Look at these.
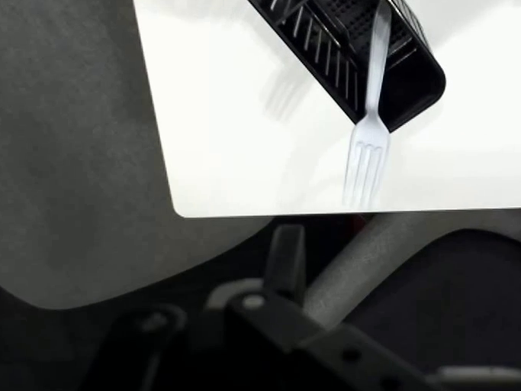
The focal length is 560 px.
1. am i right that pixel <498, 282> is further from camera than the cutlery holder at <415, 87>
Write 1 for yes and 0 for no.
1
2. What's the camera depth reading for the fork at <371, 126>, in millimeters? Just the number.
331
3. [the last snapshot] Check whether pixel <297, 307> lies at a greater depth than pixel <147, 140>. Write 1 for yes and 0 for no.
0
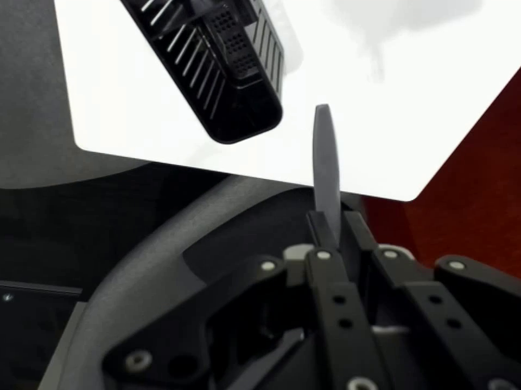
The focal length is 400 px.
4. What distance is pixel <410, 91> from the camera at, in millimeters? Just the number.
396
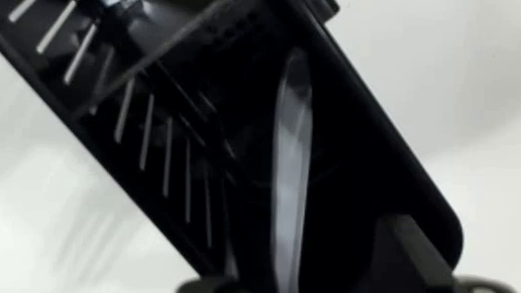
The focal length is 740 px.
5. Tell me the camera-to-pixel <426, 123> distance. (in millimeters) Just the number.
307
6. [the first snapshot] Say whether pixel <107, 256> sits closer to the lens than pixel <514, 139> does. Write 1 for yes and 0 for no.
0
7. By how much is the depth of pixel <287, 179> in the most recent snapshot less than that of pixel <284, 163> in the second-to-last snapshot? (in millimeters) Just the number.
237
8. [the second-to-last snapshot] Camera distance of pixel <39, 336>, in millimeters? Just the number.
2055
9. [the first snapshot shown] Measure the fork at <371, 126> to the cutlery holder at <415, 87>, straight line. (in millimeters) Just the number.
43
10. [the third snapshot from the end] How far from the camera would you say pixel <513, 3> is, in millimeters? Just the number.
393
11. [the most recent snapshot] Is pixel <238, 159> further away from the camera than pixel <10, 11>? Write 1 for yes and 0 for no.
1
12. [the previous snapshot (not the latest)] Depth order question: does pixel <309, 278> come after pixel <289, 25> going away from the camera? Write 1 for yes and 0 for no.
0
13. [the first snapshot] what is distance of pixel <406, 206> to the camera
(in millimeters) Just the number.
497
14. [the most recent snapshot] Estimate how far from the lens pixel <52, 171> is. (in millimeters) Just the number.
291
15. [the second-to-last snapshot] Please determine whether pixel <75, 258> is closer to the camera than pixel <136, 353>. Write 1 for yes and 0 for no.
0
